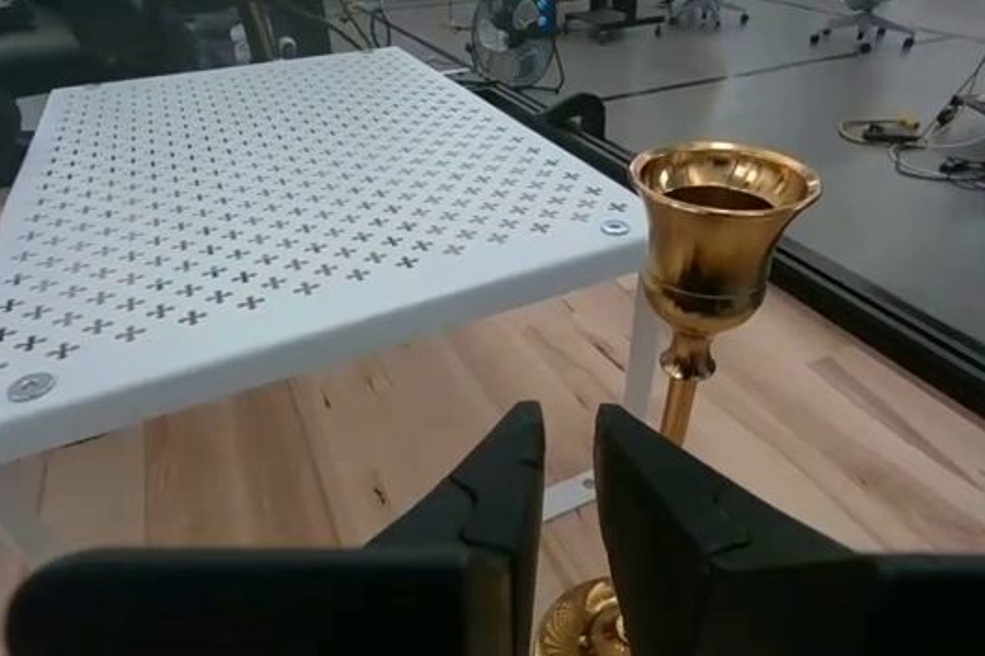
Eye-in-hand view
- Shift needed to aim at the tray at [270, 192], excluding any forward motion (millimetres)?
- left: 103 mm, up: 22 mm
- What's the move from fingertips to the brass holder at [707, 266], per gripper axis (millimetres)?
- right: 24 mm, up: 29 mm, forward: 5 mm
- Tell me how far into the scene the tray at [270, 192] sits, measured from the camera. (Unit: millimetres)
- 231 mm
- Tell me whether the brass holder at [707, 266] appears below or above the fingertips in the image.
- above
